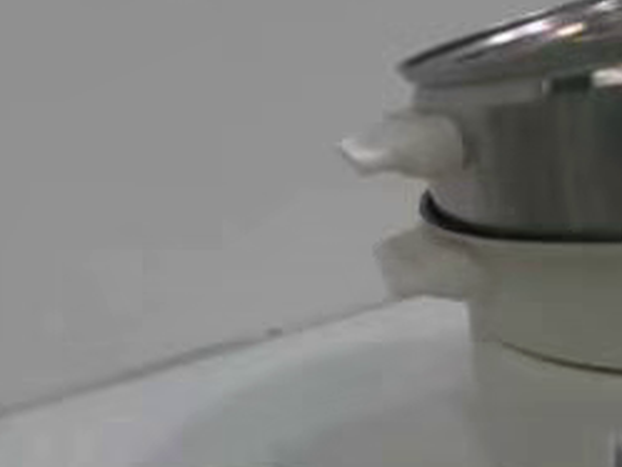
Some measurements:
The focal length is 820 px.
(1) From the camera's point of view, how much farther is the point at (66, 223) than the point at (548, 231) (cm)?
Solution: about 36.6 cm
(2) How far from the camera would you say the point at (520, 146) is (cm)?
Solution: about 32.7 cm
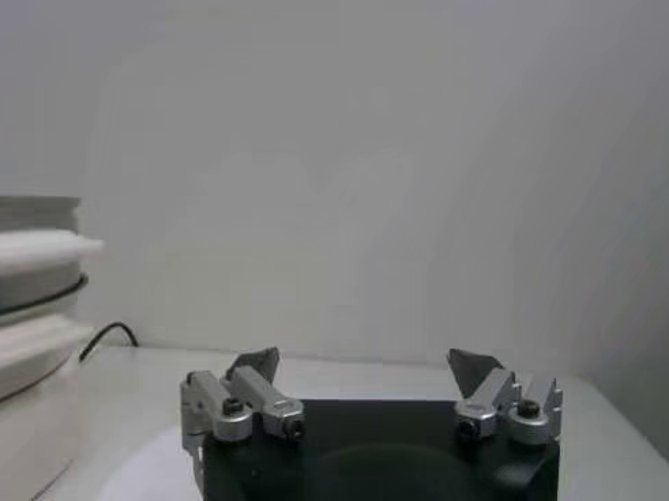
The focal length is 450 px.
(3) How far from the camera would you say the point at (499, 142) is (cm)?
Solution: about 54.5 cm
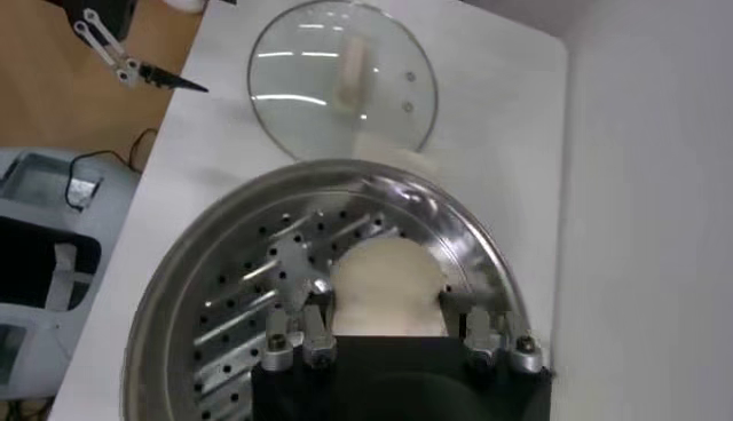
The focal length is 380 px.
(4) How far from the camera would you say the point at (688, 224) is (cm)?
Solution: about 39.4 cm
